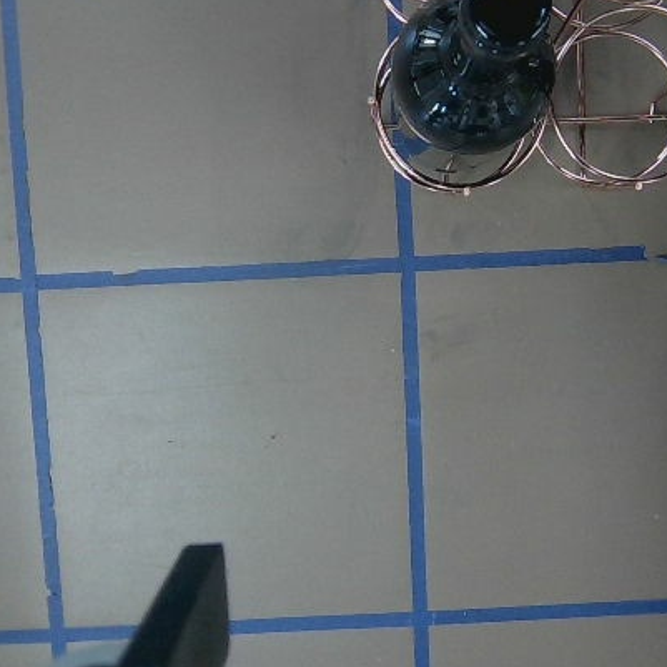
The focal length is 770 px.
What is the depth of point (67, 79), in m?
0.485
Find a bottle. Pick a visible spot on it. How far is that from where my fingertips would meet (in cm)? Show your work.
Where the fingertips would meet: at (456, 556), depth ~ 16.0 cm
Bottle: at (454, 74), depth ~ 30.3 cm
Forward = object depth - fingertip depth = 30.3 - 16.0 = 14.3 cm
Right of the fingertips ~ 0.9 cm
Down from the fingertips ~ -13.6 cm
Distance = sqrt(forward**2 + right**2 + down**2) = sqrt(14.3**2 + 0.9**2 + (-13.6)**2) = 19.8 cm
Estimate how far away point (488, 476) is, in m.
0.510
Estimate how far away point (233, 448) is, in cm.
50.7
